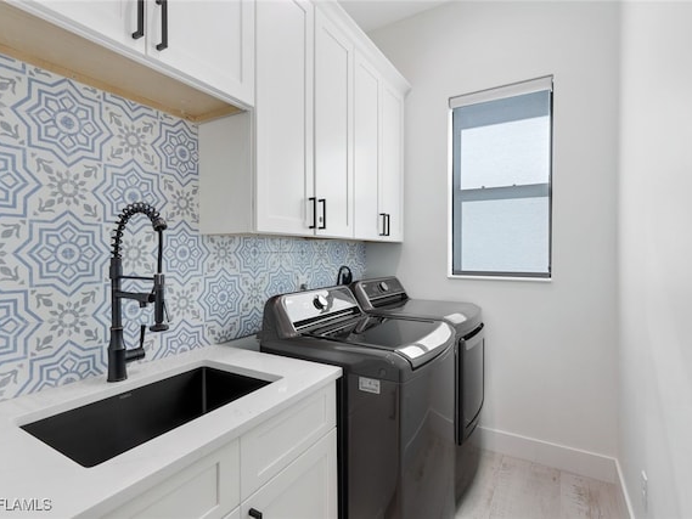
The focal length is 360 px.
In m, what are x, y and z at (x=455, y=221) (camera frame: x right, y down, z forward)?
(0.76, -0.26, 2.50)

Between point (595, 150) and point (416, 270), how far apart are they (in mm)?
1254

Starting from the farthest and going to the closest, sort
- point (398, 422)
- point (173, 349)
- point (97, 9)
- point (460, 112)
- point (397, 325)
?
point (460, 112) > point (397, 325) > point (173, 349) > point (398, 422) > point (97, 9)

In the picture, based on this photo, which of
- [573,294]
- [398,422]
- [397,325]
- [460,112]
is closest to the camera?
[398,422]

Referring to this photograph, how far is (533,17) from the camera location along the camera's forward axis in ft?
7.03

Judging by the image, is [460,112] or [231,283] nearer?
[231,283]

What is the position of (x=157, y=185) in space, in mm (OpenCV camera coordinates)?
(-694, -274, 1368)

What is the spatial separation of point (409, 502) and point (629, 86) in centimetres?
195

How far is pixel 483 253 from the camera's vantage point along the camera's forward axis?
242 cm

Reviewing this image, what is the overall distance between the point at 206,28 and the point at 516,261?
2055mm

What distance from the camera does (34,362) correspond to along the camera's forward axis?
105 centimetres

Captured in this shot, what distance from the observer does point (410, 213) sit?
8.46 ft

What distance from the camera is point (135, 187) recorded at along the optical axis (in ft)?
4.27

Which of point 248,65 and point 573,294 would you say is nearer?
point 248,65

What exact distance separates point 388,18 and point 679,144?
2265mm

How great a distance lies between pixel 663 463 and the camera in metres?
1.04

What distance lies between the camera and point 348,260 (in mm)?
2547

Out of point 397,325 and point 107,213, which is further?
point 397,325

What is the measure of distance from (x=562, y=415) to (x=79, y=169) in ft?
8.40

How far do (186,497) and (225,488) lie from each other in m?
0.11

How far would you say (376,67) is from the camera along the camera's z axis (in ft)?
7.14

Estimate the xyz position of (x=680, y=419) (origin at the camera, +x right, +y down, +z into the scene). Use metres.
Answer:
(0.84, 0.40, 0.89)

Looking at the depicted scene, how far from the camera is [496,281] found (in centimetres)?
227
